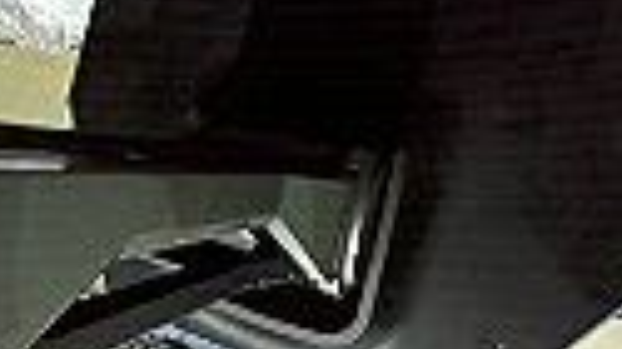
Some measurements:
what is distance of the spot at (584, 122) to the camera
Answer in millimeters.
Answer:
353
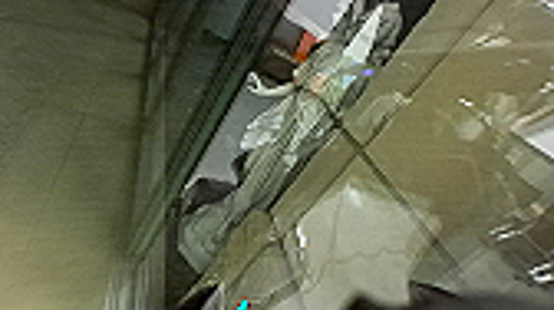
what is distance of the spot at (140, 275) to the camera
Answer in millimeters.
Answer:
1125
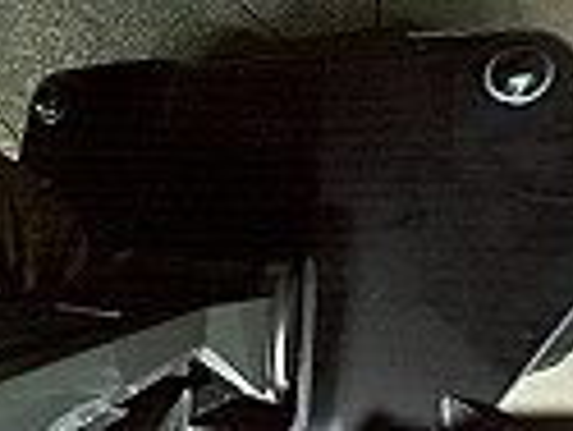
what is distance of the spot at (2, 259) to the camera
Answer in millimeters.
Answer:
263
